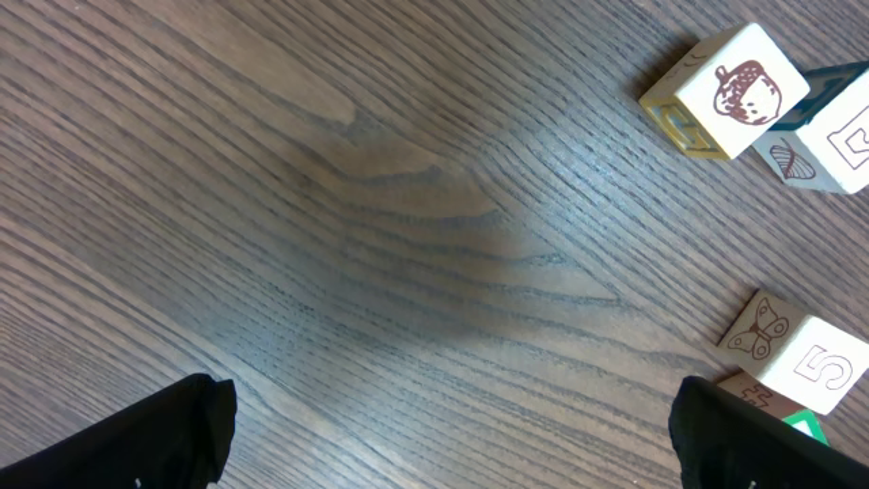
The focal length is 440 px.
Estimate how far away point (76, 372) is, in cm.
20.1
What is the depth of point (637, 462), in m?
0.205
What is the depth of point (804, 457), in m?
0.061
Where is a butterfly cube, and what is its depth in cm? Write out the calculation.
Pixel: (797, 353)
Edge pixels: (775, 390), (813, 316)
Size in pixels = √((813 − 775)² + (390 − 316)²) = 83 px
Physical size ≈ 3.0 cm
Depth = focal length × physical size ÷ size in pixels = 440 × 3.0 ÷ 83 = 15.9 cm
